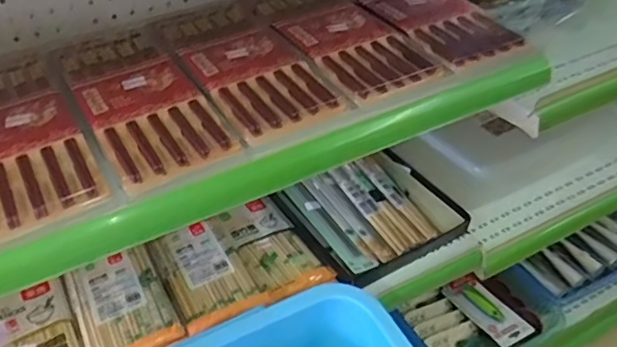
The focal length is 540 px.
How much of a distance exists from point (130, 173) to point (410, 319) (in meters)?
0.797

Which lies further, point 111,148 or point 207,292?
point 207,292

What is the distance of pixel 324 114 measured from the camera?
525 millimetres

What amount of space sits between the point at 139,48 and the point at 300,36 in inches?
7.21

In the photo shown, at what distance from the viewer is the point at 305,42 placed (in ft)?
1.986

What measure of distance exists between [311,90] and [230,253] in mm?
314

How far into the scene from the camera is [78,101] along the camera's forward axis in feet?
1.701

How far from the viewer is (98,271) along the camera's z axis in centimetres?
71.5

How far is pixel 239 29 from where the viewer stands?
63.1 centimetres

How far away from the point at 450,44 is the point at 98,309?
531 mm

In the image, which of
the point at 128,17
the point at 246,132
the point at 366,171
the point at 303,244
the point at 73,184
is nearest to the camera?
the point at 73,184

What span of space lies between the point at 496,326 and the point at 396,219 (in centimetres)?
41.1

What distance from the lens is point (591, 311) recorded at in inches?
49.88

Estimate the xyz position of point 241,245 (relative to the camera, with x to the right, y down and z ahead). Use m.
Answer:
(-0.100, 0.106, 0.787)

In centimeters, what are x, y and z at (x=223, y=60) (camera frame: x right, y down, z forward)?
(-9.2, -12.2, 57.6)

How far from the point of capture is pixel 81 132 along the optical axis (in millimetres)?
483

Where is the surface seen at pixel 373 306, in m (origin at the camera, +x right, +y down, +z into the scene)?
(0.076, 0.159, 0.654)

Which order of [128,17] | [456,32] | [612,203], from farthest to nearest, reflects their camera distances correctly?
[612,203] > [128,17] > [456,32]

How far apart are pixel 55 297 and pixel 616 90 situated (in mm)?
785

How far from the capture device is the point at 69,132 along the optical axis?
1.575 ft

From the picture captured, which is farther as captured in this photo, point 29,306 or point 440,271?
point 440,271

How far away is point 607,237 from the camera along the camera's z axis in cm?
125.3

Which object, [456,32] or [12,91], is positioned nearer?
[12,91]
